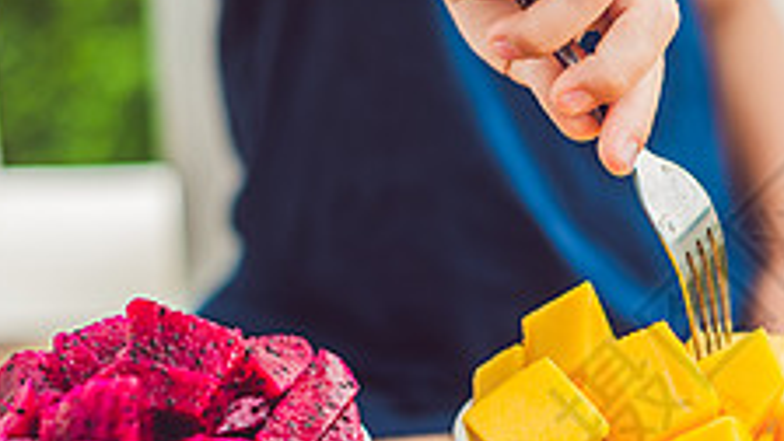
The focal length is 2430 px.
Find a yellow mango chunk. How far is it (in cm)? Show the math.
Pixel: (533, 421)
Edges: (470, 435), (593, 407)
Size in the image = √((593 − 470)² + (435 − 407)²) = 126 px
Physical size ≈ 3.4 cm
Depth = focal length × physical size ÷ size in the image = 2430 × 3.4 ÷ 126 = 65.6 cm
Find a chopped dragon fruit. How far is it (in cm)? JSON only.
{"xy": [159, 432], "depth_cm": 63.1}
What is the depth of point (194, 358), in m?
0.64
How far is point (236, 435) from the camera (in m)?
0.64
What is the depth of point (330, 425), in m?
0.65
